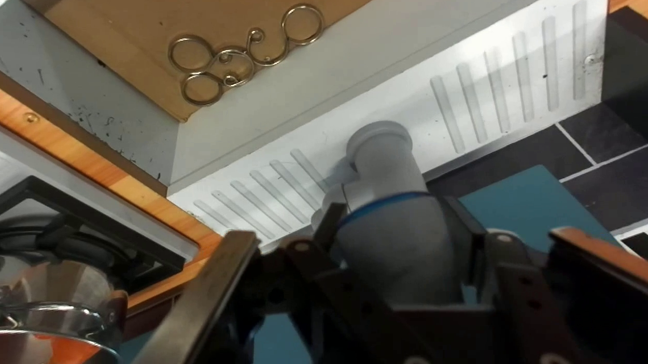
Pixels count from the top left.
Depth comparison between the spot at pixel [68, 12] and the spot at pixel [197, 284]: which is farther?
spot at pixel [68, 12]
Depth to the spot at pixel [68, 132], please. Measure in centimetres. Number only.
24.7
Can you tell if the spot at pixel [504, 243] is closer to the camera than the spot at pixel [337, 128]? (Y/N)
Y
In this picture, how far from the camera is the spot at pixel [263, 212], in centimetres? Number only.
32.7
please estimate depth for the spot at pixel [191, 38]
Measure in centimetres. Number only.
30.9
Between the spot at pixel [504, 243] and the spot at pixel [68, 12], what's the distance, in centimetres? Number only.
32.7
